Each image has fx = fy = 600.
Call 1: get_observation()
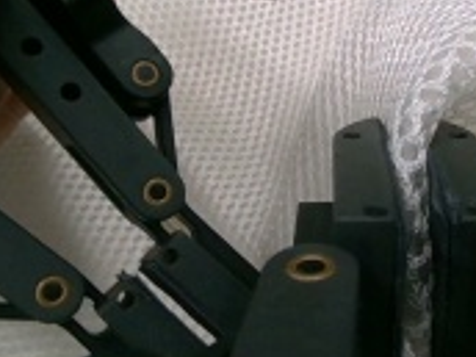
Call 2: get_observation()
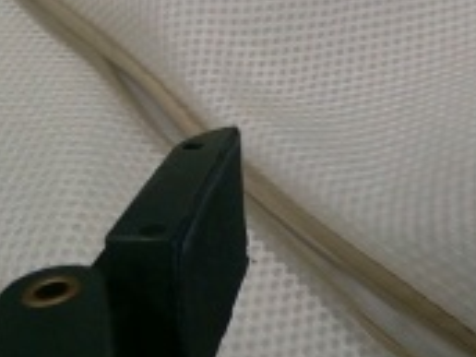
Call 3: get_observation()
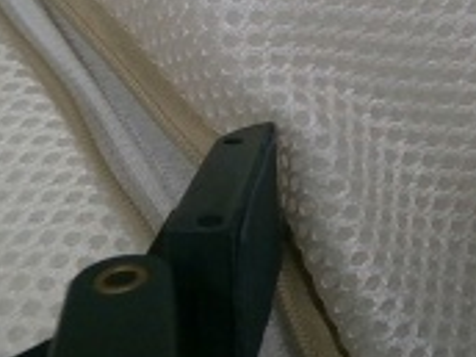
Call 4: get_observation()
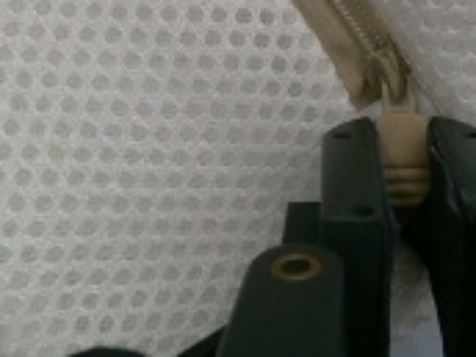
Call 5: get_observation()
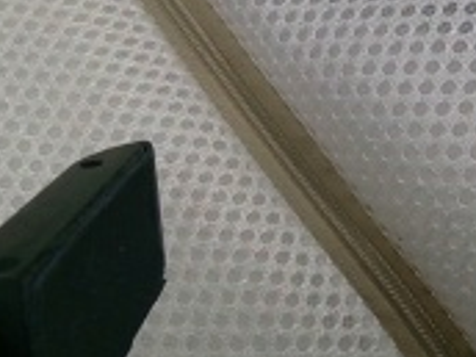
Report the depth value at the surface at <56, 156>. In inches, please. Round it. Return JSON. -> {"answer_in": 6}
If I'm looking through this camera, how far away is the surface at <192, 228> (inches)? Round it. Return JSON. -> {"answer_in": 6}
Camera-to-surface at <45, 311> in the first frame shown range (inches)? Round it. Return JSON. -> {"answer_in": 5}
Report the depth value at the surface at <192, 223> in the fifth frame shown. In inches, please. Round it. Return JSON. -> {"answer_in": 6}
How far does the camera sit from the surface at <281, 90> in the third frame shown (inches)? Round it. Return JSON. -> {"answer_in": 5}
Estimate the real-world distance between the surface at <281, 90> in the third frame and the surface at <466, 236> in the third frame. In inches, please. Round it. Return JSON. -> {"answer_in": 2}
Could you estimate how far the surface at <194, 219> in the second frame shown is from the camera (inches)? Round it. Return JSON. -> {"answer_in": 3}
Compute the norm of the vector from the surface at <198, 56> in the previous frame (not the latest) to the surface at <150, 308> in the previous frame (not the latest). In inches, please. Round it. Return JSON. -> {"answer_in": 2}
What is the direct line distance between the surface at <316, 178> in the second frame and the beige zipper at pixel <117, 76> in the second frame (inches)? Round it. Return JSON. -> {"answer_in": 4}
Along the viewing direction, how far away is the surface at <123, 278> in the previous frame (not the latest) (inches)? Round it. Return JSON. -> {"answer_in": 5}
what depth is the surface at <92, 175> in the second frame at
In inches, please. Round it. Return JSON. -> {"answer_in": 8}
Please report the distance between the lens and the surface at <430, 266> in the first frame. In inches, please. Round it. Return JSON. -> {"answer_in": 3}
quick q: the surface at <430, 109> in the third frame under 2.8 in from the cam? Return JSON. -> {"answer": false}
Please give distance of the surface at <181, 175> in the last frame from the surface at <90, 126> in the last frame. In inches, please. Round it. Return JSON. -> {"answer_in": 1}
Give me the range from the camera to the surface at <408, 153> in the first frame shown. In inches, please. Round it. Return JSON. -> {"answer_in": 4}
